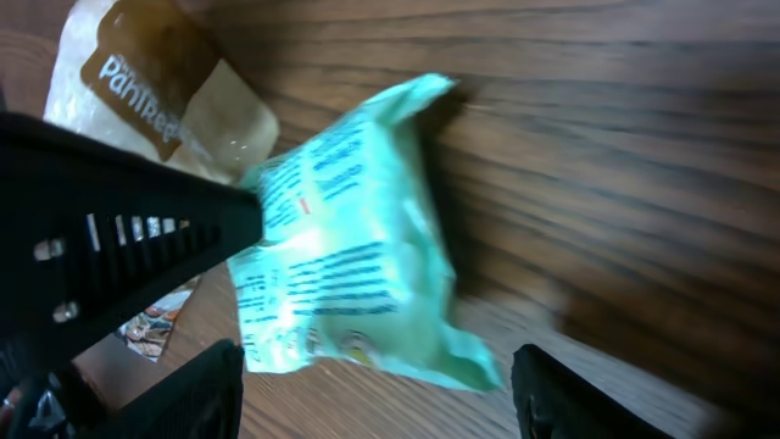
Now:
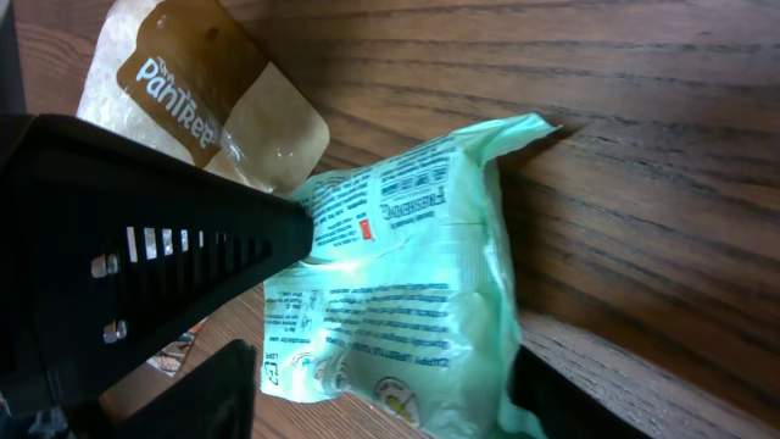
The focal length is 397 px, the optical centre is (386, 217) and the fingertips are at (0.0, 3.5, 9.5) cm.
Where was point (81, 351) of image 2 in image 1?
[30, 331]
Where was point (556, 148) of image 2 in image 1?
[460, 112]
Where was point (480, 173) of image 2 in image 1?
[392, 138]
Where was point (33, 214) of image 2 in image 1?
out of view
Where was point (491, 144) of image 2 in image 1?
[399, 109]
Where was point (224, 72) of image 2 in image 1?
[179, 68]
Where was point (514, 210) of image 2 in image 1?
[440, 176]
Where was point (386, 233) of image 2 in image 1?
[322, 206]
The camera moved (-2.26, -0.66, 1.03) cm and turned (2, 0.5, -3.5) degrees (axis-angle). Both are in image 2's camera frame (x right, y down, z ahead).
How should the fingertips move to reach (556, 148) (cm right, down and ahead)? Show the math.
Same point in image 1: (460, 112)
Lens distortion: small
With the camera's turn undone = (460, 112) rotated by (-2, -0.5, 3.5) degrees = (462, 131)
Shift in x = 462 - 556 = -94 px
Pixels from centre = 462 - 386 = 76 px
Depth = (focal length * move right - pixels from centre * move ahead) / shift = (397 * (-2.26) - 76 * 1.03) / (-94) = (-897.22 - 78.28) / (-94) = -975.5 / (-94) = 10.4 cm
Right of the camera = (x - centre x) * depth / focal length = (556 - 386) * 10.4 / 397 = 4.5 cm
Down from the camera = (y - centre y) * depth / focal length = (148 - 217) * 10.4 / 397 = -1.8 cm
Offset = (right, down, depth) - fingertips = (4.5, -1.8, 10.4) - (0.0, 3.5, 9.5) = (4.5, -5.3, 0.9) cm
Is that point where the fingertips would close? no
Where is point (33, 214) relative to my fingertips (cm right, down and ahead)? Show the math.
Same point in image 1: out of view, so can't triangulate
Depth ~ 8.0 cm
Right of the camera = (x - centre x) * depth / focal length = (33 - 386) * 8.0 / 397 = -7.1 cm
Down from the camera = (y - centre y) * depth / focal length = (214 - 217) * 8.0 / 397 = -0.1 cm
Offset = (right, down, depth) - fingertips = (-7.1, -0.1, 8.0) - (0.0, 3.5, 9.5) = (-7.1, -3.6, -1.5) cm
Is that point where the fingertips would close? no
